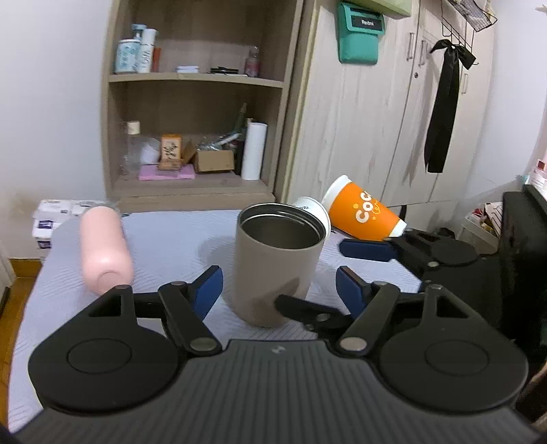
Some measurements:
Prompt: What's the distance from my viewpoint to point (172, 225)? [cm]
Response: Somewhere near 37.8 cm.

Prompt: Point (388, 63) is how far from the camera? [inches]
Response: Roughly 24.4 in.

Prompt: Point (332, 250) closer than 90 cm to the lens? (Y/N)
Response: Y

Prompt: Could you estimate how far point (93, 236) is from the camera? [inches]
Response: About 9.2 in from the camera.

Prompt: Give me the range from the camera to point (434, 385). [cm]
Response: I'd estimate 3.9 cm.

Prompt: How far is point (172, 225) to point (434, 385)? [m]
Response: It's about 0.393 m.

